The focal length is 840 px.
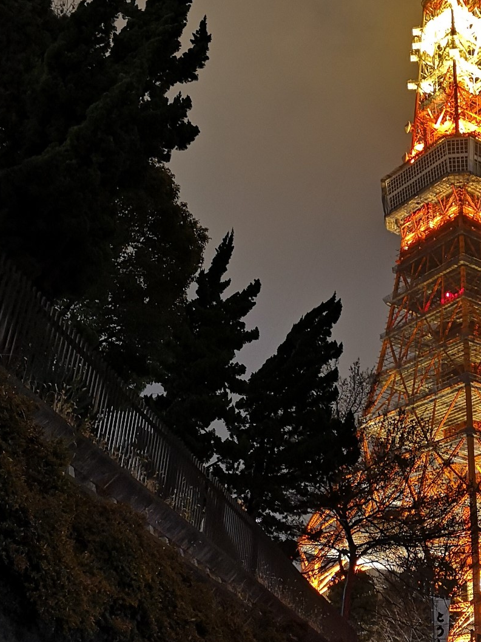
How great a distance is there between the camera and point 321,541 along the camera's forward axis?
26.7 m

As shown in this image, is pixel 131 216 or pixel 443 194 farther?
pixel 443 194

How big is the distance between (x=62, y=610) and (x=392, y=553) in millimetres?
30382

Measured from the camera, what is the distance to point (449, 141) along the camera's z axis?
72.6 meters

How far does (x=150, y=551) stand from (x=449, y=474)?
3603 cm

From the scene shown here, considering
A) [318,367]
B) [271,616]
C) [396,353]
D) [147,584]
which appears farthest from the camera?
[396,353]

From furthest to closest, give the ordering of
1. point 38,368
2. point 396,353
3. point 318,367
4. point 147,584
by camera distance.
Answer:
point 396,353 > point 318,367 > point 38,368 > point 147,584

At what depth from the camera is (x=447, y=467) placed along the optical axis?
37.3 meters

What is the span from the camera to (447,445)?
52.9 m

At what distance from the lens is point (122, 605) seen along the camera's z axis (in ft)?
19.2

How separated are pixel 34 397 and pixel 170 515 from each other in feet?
10.2

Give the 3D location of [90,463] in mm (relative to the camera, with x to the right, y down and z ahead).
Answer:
(-1353, 1280, 7731)

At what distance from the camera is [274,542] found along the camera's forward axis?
15013 millimetres

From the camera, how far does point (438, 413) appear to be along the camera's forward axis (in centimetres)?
5693

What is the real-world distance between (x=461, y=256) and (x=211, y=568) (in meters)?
56.5

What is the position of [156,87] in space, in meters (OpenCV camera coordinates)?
(-1.21, -3.38, 12.11)

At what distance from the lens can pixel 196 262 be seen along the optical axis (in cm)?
1954

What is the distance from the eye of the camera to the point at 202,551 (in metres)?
10.4

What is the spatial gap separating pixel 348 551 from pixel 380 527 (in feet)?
4.69

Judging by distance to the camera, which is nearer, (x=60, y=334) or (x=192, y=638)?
(x=192, y=638)

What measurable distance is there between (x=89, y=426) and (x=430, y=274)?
6035 centimetres

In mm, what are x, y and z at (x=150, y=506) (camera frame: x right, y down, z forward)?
(-925, 1904, 8813)

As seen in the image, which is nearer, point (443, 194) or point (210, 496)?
point (210, 496)
